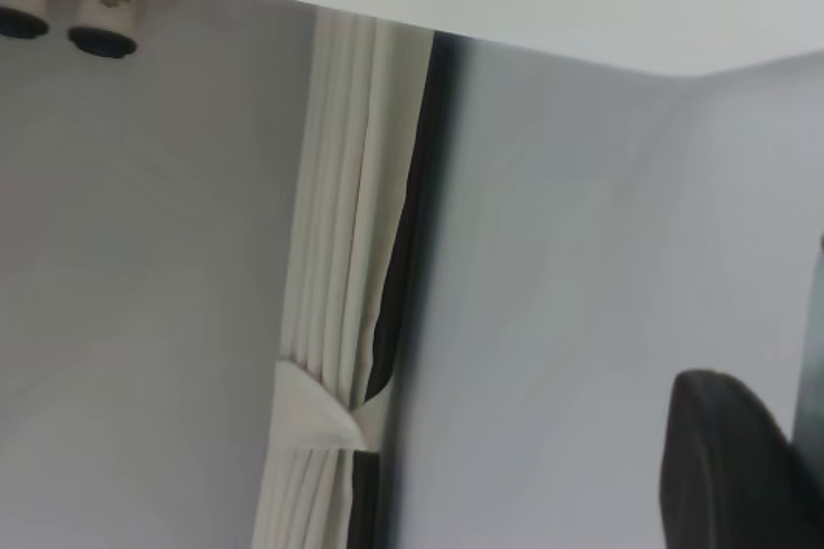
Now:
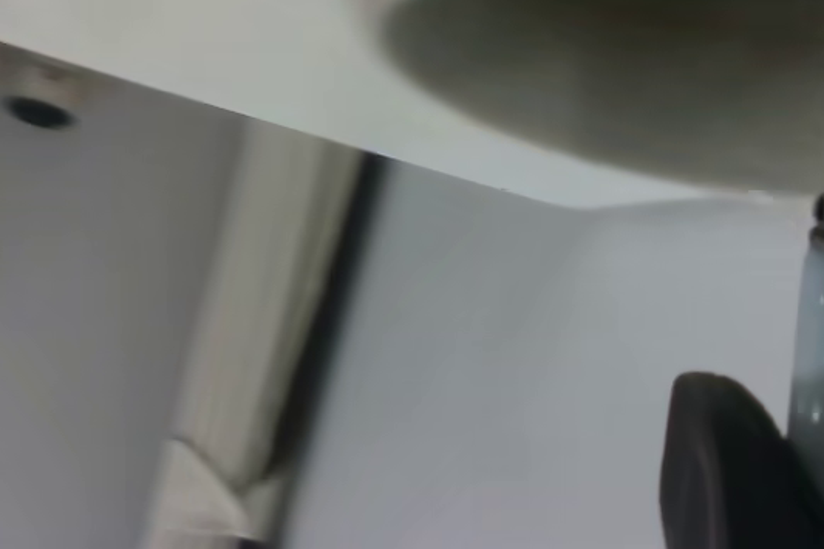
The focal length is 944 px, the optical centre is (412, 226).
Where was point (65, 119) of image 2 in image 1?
[128, 48]
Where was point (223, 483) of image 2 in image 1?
[333, 398]
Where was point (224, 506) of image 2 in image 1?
[337, 420]
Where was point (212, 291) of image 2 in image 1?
[299, 208]
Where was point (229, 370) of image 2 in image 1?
[326, 286]
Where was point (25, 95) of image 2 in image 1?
[85, 24]
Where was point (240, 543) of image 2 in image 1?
[356, 456]
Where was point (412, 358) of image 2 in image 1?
[520, 256]
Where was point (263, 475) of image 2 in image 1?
[372, 387]
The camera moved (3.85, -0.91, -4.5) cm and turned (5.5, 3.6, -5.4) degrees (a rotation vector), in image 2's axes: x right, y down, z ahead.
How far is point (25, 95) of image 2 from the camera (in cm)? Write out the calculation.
In image 1: (85, 24)
Lens distortion: small
With the camera's turn undone = (85, 24) rotated by (-5.5, -3.6, 5.4) degrees = (40, 81)
Shift in x = 40 - 25 = 15 px
Pixels from centre = 40 - 412 = -372 px
Depth = (focal length * move right - pixels from centre * move ahead) / shift = (944 * 3.85 - (-372) * (-4.5)) / 15 = (3634.4 - 1674) / 15 = 1960.4 / 15 = 130.7 cm
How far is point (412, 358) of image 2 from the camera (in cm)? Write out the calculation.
In image 1: (520, 256)
Lens distortion: small
With the camera's turn undone = (520, 256) rotated by (-5.5, -3.6, 5.4) degrees = (453, 354)
Shift in x = 453 - 412 = 41 px
Pixels from centre = 453 - 412 = 41 px
Depth = (focal length * move right - pixels from centre * move ahead) / shift = (944 * 3.85 - 41 * (-4.5)) / 41 = (3634.4 - (-184.5)) / 41 = 3818.9 / 41 = 93.1 cm
